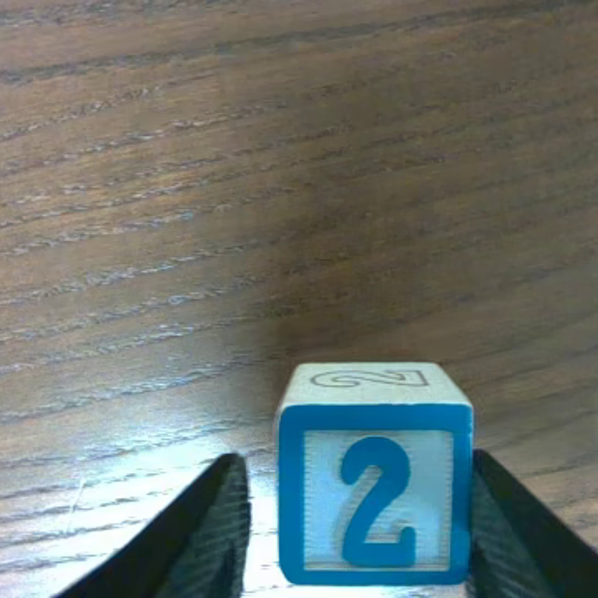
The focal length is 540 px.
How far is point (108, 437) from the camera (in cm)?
11.2
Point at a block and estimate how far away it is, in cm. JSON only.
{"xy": [376, 417], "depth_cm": 8.0}
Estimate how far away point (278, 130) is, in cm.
10.7
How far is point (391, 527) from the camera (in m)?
0.080
